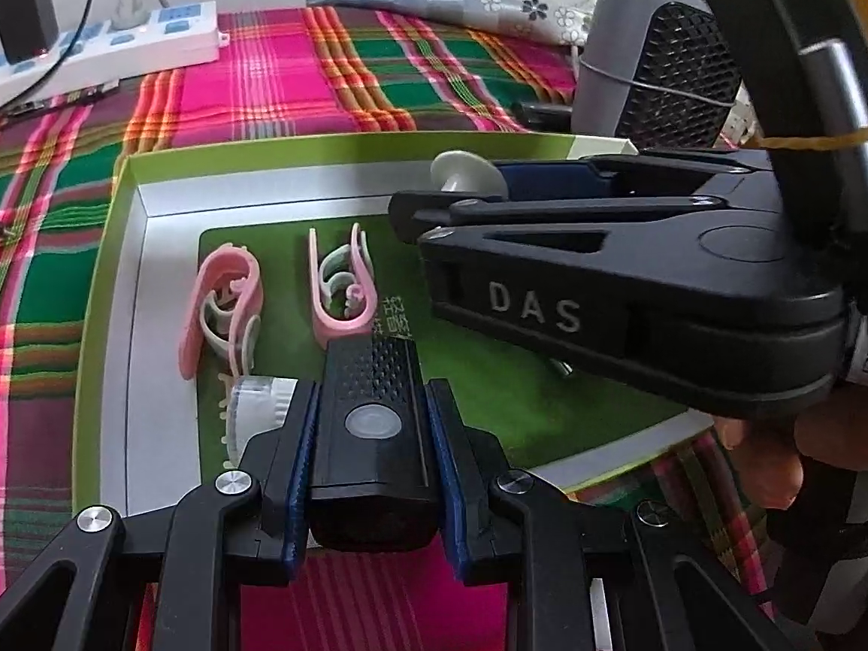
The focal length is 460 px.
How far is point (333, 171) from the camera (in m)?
0.19
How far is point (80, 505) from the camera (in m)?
0.09
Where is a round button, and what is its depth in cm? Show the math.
Pixel: (375, 422)
Edge pixels: (346, 421), (401, 421)
Size in the image = 401 − 346 = 55 px
Actual size ≈ 1.2 cm
Depth = focal length × actual size / size in the image = 460 × 1.2 / 55 = 10.0 cm
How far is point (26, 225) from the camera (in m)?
0.18
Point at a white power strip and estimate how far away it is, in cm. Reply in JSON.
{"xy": [182, 36], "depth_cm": 26.8}
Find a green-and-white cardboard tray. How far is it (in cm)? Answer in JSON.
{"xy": [137, 413], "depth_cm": 13.4}
